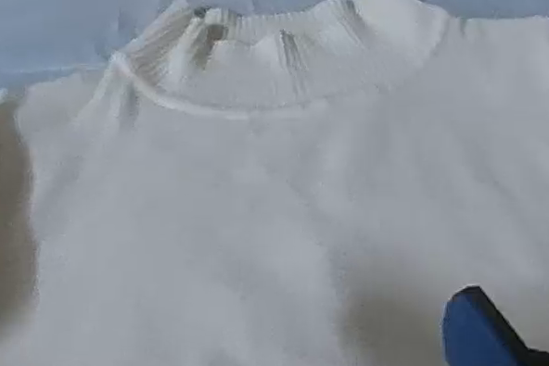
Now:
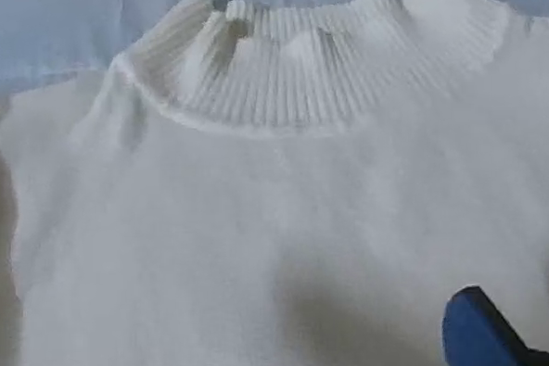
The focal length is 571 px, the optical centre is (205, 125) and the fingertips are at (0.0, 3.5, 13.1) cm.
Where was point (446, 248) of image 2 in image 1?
[392, 209]
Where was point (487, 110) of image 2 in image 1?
[424, 96]
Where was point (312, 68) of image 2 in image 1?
[276, 62]
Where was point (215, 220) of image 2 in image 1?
[197, 184]
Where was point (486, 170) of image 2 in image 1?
[423, 145]
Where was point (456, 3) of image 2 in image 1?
[400, 9]
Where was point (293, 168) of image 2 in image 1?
[260, 143]
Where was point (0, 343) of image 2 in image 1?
[18, 288]
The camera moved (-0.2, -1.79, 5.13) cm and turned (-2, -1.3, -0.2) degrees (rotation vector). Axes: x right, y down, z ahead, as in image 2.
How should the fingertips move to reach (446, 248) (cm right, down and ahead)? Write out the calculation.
Match in image 1: (392, 209)
Lens distortion: too large to triangulate
Depth by eye ≈ 18.4 cm
Right of the camera ≈ 8.5 cm
Down from the camera ≈ 4.3 cm
From the fingertips = (right, down, depth) − fingertips = (8.5, 4.3, 18.4) − (0.0, 3.5, 13.1) = (8.5, 0.8, 5.3) cm
Between the fingers? no
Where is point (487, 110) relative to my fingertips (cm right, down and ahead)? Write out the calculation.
Match in image 1: (424, 96)
Lens distortion: too large to triangulate
Depth by eye ≈ 22.1 cm
Right of the camera ≈ 11.9 cm
Down from the camera ≈ -0.6 cm
From the fingertips = (right, down, depth) − fingertips = (11.9, -0.6, 22.1) − (0.0, 3.5, 13.1) = (11.9, -4.1, 9.0) cm
Between the fingers? no
